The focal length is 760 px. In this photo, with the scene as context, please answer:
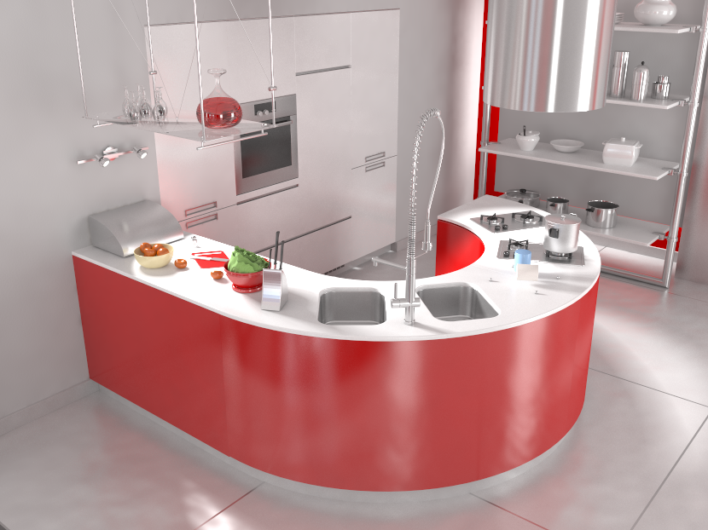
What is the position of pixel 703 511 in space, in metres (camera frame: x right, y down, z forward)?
(1.60, 1.13, 3.47)

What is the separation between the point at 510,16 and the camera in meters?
3.72

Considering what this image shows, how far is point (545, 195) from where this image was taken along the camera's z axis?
6653 millimetres

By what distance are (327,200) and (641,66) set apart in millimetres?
2450

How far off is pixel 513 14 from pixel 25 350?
3.07 m

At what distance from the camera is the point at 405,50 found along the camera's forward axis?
606 centimetres

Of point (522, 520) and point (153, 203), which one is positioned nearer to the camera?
point (522, 520)

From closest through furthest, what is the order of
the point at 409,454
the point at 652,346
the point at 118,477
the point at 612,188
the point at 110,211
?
the point at 409,454
the point at 118,477
the point at 110,211
the point at 652,346
the point at 612,188

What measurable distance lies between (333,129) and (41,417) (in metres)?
2.79

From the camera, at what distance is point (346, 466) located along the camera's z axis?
3.43 m

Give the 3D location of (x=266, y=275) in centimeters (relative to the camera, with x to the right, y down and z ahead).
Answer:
(-39, 5, 341)

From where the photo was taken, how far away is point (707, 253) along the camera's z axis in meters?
5.84

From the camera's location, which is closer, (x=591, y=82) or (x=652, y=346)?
(x=591, y=82)

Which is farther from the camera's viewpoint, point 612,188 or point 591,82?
point 612,188

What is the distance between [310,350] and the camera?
3251 millimetres

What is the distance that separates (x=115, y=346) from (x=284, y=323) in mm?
1301

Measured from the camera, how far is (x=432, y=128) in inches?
261

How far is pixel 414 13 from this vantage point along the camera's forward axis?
6.04 metres

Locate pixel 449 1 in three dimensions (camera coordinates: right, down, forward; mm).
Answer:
(807, -2241, 6375)

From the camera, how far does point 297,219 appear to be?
18.1ft

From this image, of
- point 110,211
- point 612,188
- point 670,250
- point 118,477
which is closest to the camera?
point 118,477

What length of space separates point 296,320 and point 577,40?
1.92 metres

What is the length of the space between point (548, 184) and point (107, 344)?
407 centimetres
